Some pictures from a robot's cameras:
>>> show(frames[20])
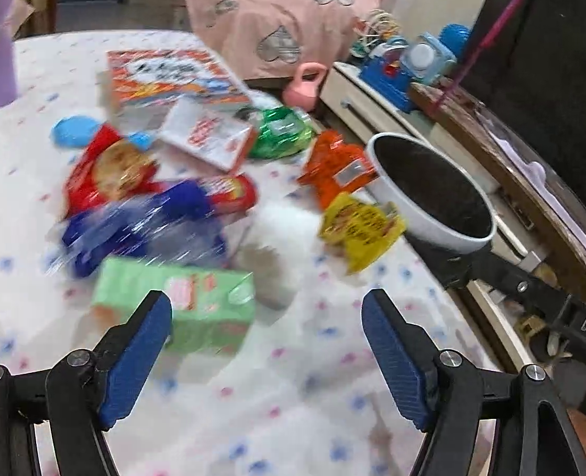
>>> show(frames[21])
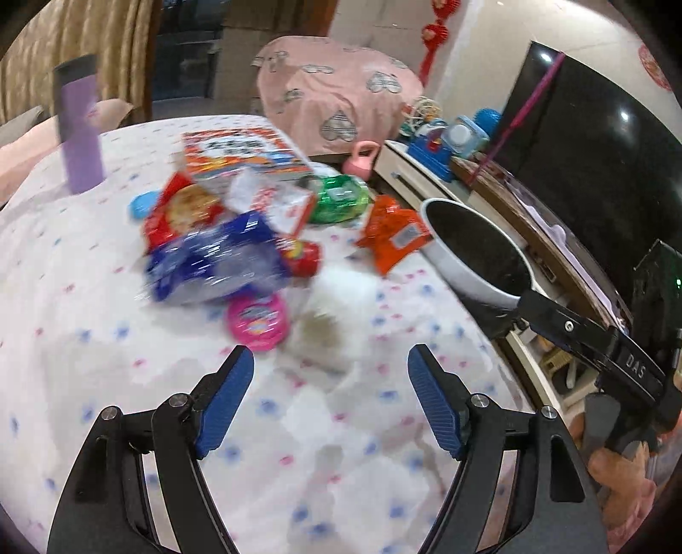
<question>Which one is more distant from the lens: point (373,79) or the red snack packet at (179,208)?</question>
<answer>point (373,79)</answer>
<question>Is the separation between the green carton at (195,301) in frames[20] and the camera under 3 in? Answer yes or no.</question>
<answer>no</answer>
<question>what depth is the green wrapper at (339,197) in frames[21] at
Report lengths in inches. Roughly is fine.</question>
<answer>12 in</answer>
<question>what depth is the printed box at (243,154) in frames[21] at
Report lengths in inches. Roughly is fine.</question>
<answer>12 in</answer>
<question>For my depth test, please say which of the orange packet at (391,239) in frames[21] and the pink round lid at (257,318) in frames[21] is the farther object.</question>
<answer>the orange packet</answer>
